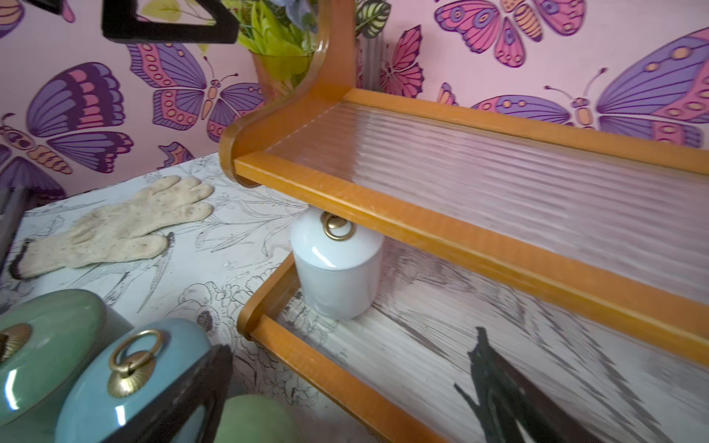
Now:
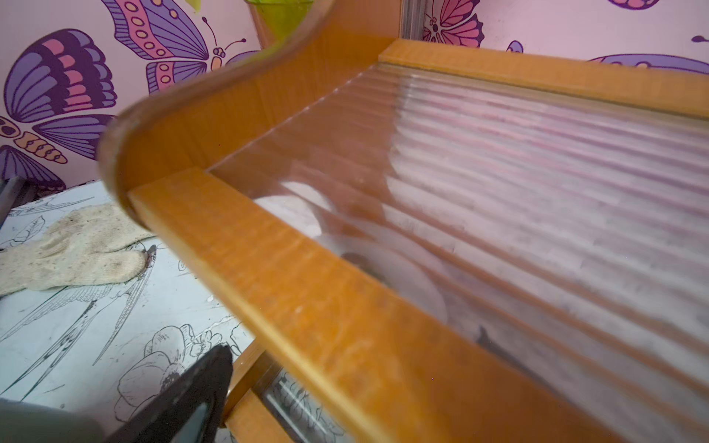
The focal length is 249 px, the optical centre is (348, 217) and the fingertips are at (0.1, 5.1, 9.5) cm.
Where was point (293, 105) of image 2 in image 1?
[299, 123]
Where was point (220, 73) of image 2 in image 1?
[271, 105]
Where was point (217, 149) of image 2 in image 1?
[266, 143]
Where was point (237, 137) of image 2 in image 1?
[274, 138]
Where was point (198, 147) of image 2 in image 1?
[259, 141]
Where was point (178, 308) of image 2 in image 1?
[200, 272]
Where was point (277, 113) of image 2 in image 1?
[292, 127]
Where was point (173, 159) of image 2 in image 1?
[250, 146]
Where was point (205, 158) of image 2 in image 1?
[262, 147]
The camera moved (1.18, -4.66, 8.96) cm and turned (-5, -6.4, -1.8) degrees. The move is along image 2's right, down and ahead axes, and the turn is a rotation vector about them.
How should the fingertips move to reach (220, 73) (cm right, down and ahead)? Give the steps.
Match in image 1: (271, 105)
Lens distortion: small
With the camera's turn undone = (271, 105) rotated by (5, 6.4, 1.8) degrees = (302, 79)
Shift in x = 302 - 220 = 82 px
Pixels from centre = 302 - 348 = -46 px
Depth = (focal length * move right - pixels from centre * move ahead) / shift = (249 * 1.18 - (-46) * 8.96) / 82 = (293.82 - (-412.16)) / 82 = 705.98 / 82 = 8.6 cm
Right of the camera ≈ -4.4 cm
Down from the camera ≈ -4.7 cm
From the fingertips = (right, down, depth) - fingertips = (-4.4, -4.7, 8.6) - (0.1, 5.1, 9.5) = (-4.5, -9.8, -0.9) cm
If I closed now, would that point be between the fingertips? no
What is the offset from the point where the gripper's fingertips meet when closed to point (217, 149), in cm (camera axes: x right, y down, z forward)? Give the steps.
Match in image 1: (266, 143)
Lens distortion: small
With the camera's turn undone = (266, 143) rotated by (5, 6.4, 1.8) degrees = (297, 119)
Shift in x = 297 - 217 = 80 px
Pixels from centre = 297 - 348 = -51 px
Depth = (focal length * move right - pixels from centre * move ahead) / shift = (249 * 1.18 - (-51) * 8.96) / 80 = (293.82 - (-456.96)) / 80 = 750.78 / 80 = 9.4 cm
Right of the camera ≈ -4.9 cm
Down from the camera ≈ -2.4 cm
From the fingertips = (right, down, depth) - fingertips = (-4.9, -2.4, 9.4) - (0.1, 5.1, 9.5) = (-5.0, -7.5, -0.1) cm
If I closed now, would that point be between the fingertips? no
